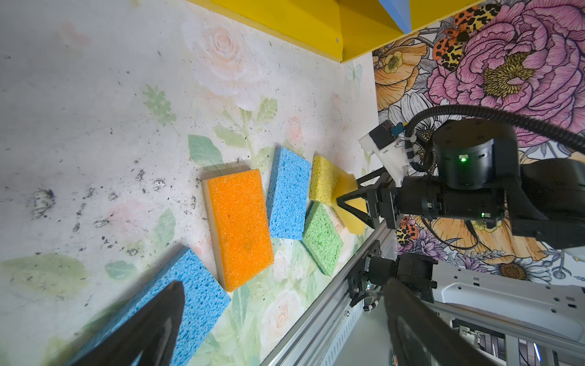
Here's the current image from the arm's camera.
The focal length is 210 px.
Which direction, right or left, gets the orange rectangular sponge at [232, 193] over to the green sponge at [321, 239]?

Right.

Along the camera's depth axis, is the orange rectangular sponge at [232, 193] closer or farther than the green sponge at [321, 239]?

Closer.

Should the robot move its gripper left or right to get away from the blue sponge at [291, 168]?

Left.

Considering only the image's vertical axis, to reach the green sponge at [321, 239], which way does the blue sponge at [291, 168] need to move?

Down.

